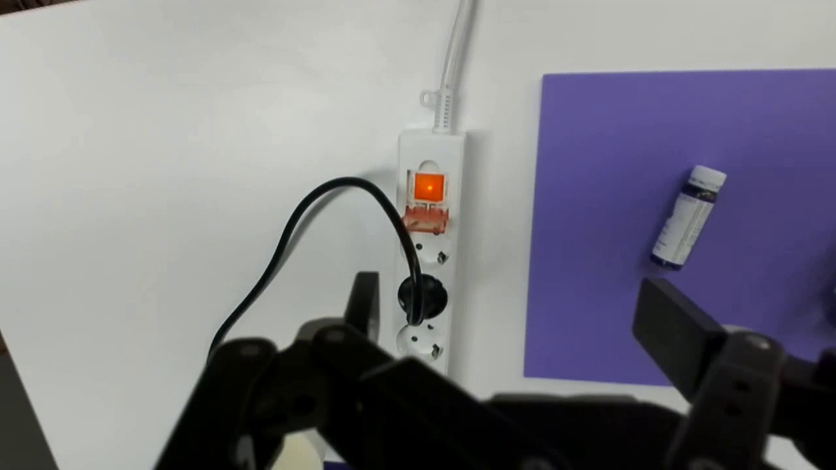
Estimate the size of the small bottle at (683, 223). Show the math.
Physical size ≈ 7.8 cm
Opposite edges: (663, 265), (711, 168)
Size in pixels = sqrt((711 - 663)^2 + (265 - 168)^2) = 108 px
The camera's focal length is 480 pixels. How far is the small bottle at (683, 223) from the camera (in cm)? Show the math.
Distance from the camera = focal length * physical size / size in pixels = 480 * 7.8 / 108 = 34.7 cm
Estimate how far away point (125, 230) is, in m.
0.439
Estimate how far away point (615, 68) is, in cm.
34.9
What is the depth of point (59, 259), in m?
0.457
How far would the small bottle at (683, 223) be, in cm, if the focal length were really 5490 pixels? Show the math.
Distance from the camera = focal length * physical size / size in pixels = 5490 * 7.8 / 108 = 396.5 cm
